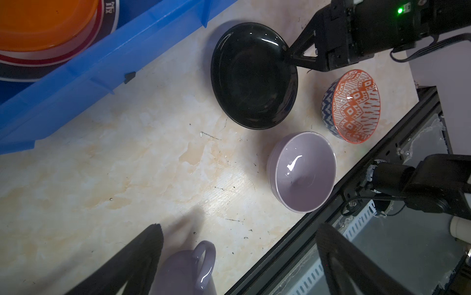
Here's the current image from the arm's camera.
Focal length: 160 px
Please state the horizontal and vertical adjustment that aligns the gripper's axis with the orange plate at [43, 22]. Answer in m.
Left: 0.194 m, up: 0.113 m.
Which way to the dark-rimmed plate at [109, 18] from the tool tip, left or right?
Left.
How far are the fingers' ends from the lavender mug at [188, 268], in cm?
17.5 cm.
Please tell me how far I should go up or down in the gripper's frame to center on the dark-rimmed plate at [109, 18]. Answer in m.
Up: 0.121 m.
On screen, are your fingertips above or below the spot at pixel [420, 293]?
Above.
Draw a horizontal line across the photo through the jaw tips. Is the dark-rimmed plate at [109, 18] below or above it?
Above.
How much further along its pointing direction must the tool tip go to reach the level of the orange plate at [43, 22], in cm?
14.0 cm.
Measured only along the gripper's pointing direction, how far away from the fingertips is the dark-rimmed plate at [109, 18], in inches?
6.5 in.
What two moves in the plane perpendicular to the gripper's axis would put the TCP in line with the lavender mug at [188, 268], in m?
Left: 0.063 m, down: 0.150 m.
